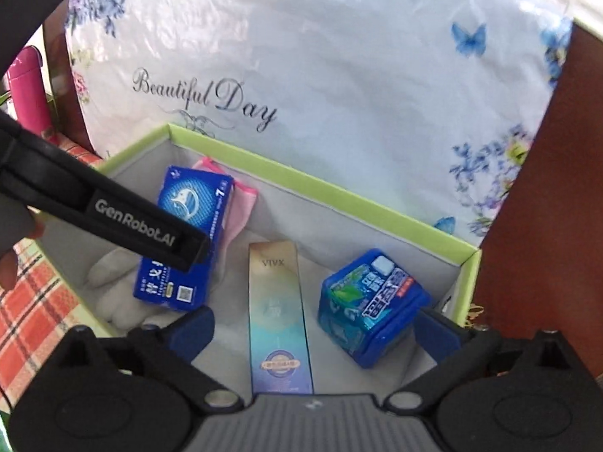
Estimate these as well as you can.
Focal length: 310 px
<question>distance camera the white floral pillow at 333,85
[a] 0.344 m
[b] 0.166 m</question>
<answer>[b]</answer>
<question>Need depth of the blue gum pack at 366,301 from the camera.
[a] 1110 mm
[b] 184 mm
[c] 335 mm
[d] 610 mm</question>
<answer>[b]</answer>
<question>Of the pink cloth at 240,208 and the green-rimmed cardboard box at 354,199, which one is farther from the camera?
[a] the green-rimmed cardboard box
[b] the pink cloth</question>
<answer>[b]</answer>
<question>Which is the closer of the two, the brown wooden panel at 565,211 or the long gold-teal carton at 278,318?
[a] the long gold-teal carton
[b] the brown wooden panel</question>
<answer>[b]</answer>
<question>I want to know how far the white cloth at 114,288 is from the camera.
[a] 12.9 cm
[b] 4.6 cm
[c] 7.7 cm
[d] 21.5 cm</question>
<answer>[d]</answer>
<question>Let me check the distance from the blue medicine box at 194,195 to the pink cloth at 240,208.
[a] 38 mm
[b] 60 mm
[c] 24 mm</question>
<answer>[a]</answer>
